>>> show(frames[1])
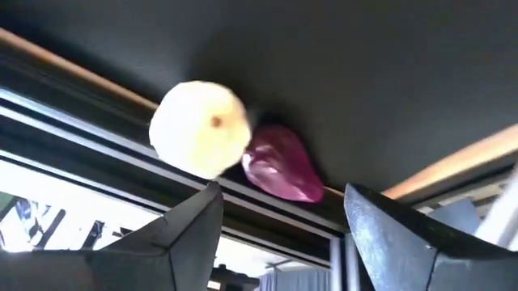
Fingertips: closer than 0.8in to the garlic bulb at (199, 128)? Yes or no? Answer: No.
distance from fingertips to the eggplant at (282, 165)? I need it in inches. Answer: ~0.8in.
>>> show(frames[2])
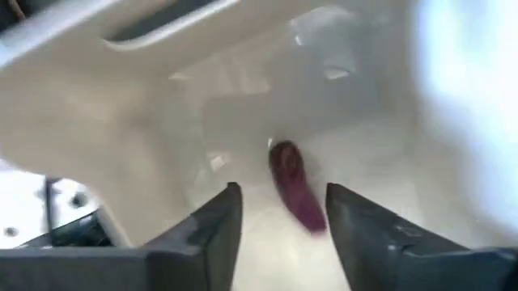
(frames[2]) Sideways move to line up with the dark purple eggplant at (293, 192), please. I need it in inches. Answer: Right: 0.4in.
